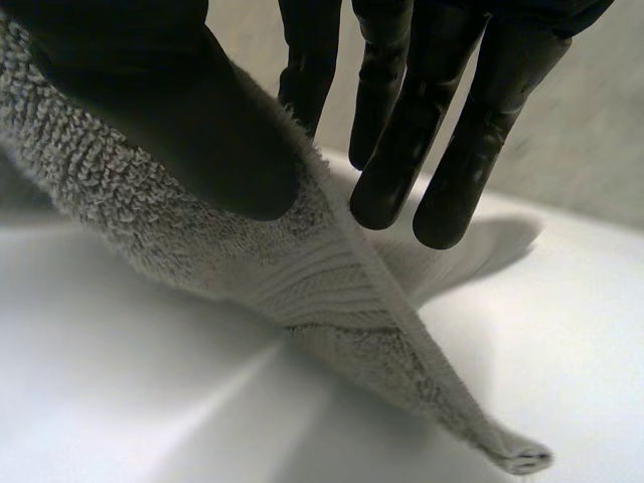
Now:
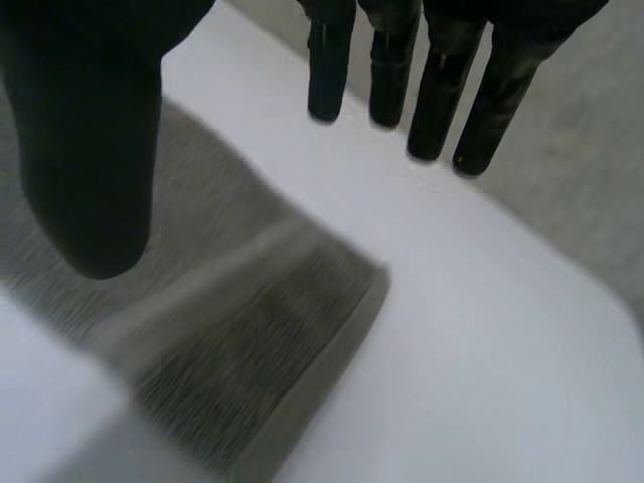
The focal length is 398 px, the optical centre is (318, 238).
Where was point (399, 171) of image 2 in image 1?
[539, 233]
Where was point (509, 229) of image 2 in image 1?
out of view
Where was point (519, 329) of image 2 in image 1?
out of view
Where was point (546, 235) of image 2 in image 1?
out of view
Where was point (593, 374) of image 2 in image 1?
out of view
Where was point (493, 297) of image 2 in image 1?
out of view
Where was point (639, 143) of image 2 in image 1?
out of view
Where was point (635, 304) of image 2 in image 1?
out of view
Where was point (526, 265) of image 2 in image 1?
out of view
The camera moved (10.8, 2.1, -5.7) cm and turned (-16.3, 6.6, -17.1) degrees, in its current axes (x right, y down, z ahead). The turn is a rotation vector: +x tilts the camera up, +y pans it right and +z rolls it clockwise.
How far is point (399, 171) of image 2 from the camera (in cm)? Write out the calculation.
Same point in image 1: (539, 233)
Lens distortion: small
Without the rotation = (539, 233) rotated by (16.3, -6.6, 17.1) degrees = (495, 179)
Shift in x = 495 − 399 = 96 px
Pixels from centre = 495 − 318 = 177 px
Depth = (focal length × move right − pixels from centre × move ahead) / shift = (398 × 10.8 − 177 × (-5.7)) / 96 = (4298.4 − (-1008.9)) / 96 = 5307.3 / 96 = 55.3 cm
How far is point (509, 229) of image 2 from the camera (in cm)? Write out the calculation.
Same point in image 1: out of view, so can't triangulate
Depth by eye ≈ 58.0 cm
